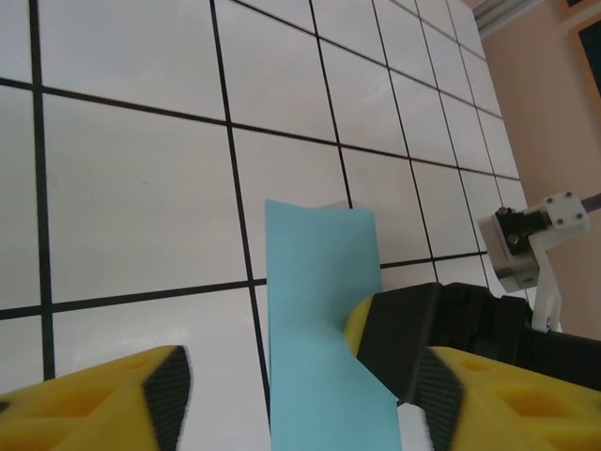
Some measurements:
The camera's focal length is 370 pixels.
Looking at the point at x=134, y=355 and the point at x=158, y=168, what sits nearer the lens is the point at x=134, y=355.
Looking at the point at x=79, y=235 and the point at x=266, y=389, what sits nearer the lens is the point at x=79, y=235.
Looking at the point at x=102, y=318 and the point at x=438, y=182, what sits nearer the lens is the point at x=102, y=318.
By my estimate, the point at x=320, y=339 is 23.8 cm from the camera.
The estimated distance from the point at x=320, y=339 to the point at x=79, y=235 is 15.1 cm.
The point at x=134, y=355 and the point at x=158, y=168 are 13.3 cm apart.
